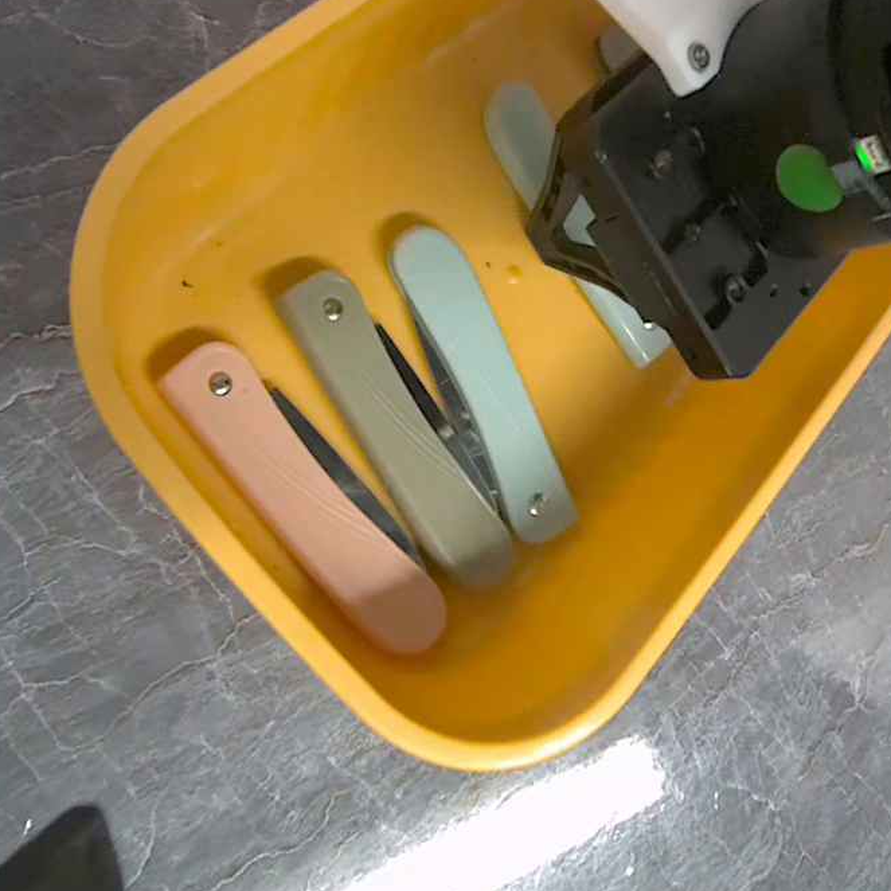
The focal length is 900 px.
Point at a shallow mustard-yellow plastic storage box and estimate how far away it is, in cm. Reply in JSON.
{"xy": [321, 143], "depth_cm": 26.7}
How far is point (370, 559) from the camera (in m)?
0.249
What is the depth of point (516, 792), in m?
0.274
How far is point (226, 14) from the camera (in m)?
0.260
